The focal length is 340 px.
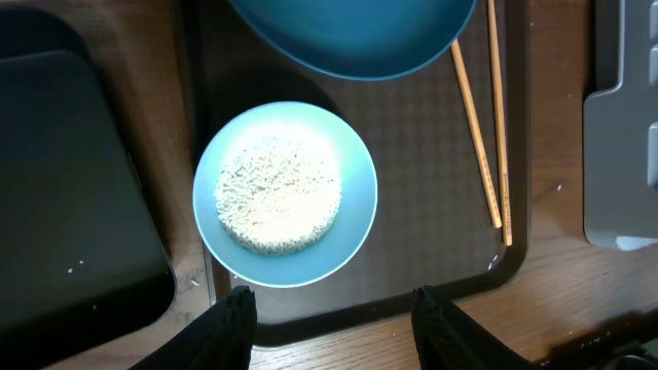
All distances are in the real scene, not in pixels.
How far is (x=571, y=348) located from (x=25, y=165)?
548 millimetres

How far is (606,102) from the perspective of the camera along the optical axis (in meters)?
0.338

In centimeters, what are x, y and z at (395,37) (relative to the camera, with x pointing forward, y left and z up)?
(26.6, -5.1, 11.8)

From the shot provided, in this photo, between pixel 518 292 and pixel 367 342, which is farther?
pixel 518 292

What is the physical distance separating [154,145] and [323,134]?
0.119m

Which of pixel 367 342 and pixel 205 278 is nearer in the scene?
pixel 205 278

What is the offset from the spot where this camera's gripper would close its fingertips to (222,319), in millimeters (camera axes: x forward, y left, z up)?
(-24, 22, 5)

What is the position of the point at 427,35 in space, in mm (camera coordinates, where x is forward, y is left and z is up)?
(256, -74, 116)

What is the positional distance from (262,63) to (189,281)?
0.171 m

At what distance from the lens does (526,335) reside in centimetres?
36.3

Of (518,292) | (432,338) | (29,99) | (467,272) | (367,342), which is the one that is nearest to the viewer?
(432,338)

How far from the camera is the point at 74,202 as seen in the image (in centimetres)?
21.8

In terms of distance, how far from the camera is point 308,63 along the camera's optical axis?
0.216 metres

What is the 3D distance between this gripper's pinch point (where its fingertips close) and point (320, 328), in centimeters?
20.0

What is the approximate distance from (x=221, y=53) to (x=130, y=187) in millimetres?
114

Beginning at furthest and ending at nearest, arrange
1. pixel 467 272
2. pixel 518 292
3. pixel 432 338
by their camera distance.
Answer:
pixel 518 292
pixel 467 272
pixel 432 338

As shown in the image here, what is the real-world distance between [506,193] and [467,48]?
0.143 metres

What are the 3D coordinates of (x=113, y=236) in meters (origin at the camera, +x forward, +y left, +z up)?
(0.227, 0.150, -0.035)

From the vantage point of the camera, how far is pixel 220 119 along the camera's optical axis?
0.243m

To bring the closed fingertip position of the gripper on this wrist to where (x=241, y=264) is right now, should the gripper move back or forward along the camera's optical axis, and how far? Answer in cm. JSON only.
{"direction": "forward", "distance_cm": 12.7}

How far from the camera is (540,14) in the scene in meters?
0.331

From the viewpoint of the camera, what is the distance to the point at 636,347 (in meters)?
0.387

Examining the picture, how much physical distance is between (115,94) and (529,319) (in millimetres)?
440

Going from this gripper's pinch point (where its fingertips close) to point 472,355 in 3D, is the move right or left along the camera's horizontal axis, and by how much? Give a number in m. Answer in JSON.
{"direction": "right", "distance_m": 0.026}

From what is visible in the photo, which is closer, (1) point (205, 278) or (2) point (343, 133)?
(2) point (343, 133)

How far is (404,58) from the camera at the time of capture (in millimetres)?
251

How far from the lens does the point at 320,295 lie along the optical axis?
0.280m
